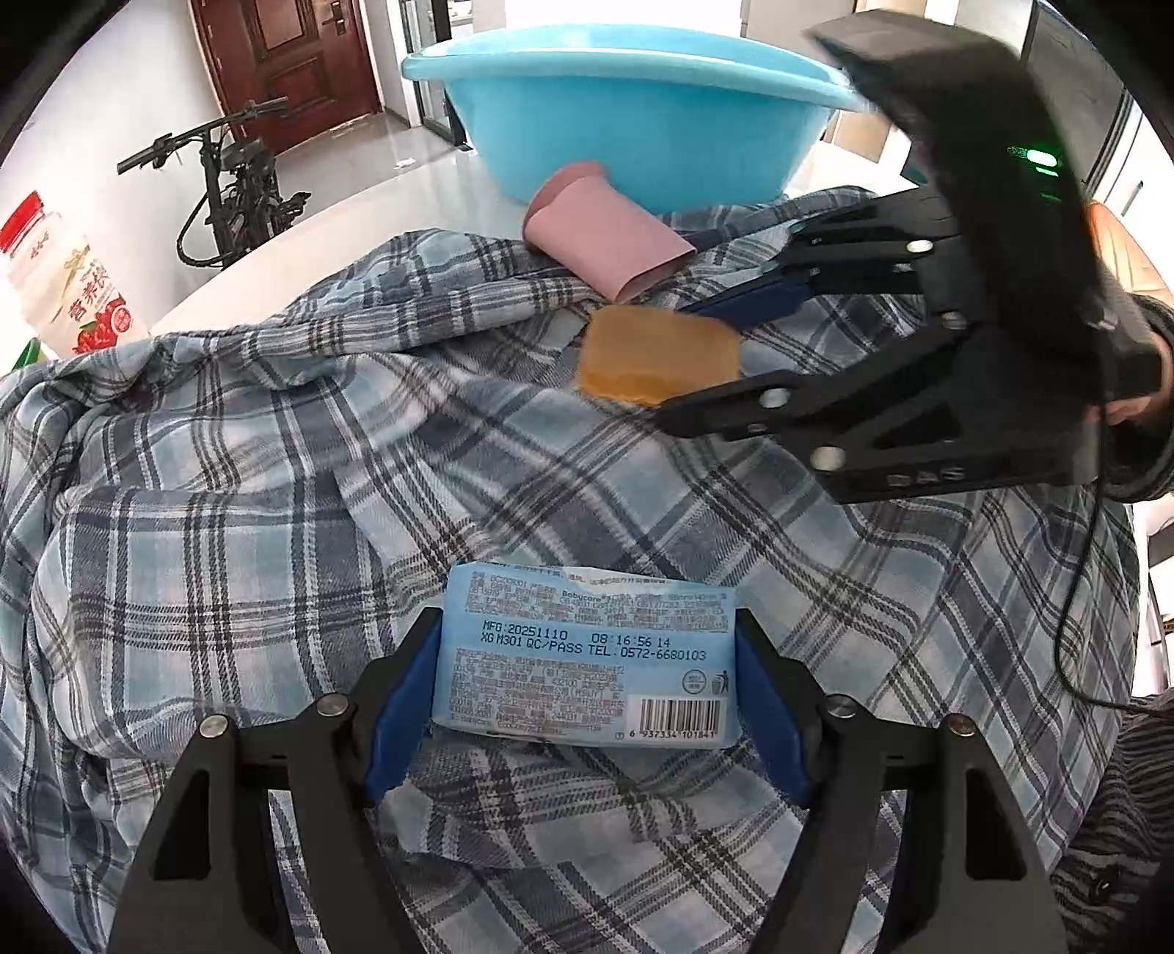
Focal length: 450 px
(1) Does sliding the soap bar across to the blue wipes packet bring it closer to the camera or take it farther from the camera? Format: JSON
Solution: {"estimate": "closer"}
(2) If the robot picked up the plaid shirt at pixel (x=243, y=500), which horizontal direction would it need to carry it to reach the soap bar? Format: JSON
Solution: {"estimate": "right"}
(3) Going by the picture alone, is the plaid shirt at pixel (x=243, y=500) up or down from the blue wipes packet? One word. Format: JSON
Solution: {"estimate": "up"}
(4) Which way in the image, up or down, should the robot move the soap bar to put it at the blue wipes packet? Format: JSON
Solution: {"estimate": "down"}
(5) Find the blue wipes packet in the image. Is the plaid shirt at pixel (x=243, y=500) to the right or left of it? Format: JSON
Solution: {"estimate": "left"}
